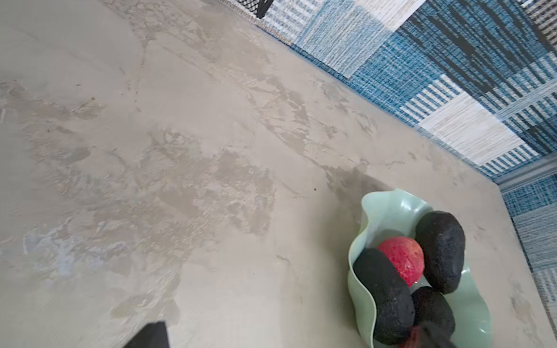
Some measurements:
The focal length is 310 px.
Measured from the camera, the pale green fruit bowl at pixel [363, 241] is 33.0 cm away.
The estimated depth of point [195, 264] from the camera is 27.6 cm.
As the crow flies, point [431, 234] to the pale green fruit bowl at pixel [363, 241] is 10.8 cm.
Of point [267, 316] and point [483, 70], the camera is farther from point [483, 70].
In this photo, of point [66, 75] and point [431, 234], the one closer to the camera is point [66, 75].
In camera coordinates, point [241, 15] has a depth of 47.3 cm.
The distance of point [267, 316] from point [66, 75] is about 26.9 cm.
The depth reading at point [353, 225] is 41.2 cm.
